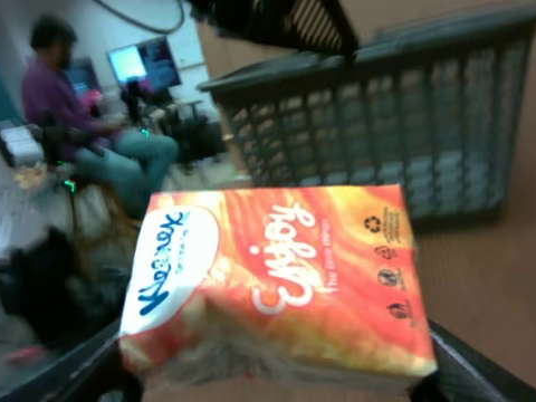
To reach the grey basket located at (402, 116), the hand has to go right.
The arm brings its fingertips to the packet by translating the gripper 0.0 cm to the left, 1.9 cm up and 0.8 cm back.
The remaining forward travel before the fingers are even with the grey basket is 37.2 cm.
